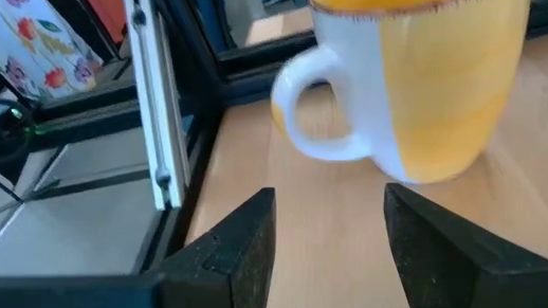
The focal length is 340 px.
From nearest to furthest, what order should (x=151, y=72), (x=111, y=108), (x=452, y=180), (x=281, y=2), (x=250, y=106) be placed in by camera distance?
(x=452, y=180) < (x=151, y=72) < (x=250, y=106) < (x=111, y=108) < (x=281, y=2)

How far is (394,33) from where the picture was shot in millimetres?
118

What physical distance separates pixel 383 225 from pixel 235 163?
0.382ft

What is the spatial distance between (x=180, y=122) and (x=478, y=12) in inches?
7.58

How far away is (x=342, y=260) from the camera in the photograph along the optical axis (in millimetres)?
166

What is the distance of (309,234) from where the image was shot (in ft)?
0.60

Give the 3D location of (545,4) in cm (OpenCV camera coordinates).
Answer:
(19.0, -10.4, 22.5)

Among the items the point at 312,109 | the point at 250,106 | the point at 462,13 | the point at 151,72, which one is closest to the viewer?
the point at 462,13

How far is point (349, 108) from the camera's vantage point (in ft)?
0.52

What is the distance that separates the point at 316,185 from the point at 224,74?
5.65 inches

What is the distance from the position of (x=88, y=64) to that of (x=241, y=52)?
8.503 ft

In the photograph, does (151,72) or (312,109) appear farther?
(312,109)

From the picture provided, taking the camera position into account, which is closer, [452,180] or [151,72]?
[452,180]

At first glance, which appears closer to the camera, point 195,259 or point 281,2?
point 195,259

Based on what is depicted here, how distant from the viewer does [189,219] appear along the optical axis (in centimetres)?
22.5

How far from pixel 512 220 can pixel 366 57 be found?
102mm

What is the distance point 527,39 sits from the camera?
9.50 inches

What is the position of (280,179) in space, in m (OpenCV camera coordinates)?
(0.005, 0.016, 0.221)

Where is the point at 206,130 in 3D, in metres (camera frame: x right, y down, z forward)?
(-0.054, -0.019, 0.282)

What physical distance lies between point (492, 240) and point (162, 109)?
0.690ft

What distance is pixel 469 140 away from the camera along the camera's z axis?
0.507 feet

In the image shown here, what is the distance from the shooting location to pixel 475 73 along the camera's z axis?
0.13 metres

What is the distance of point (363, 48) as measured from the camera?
0.415 feet
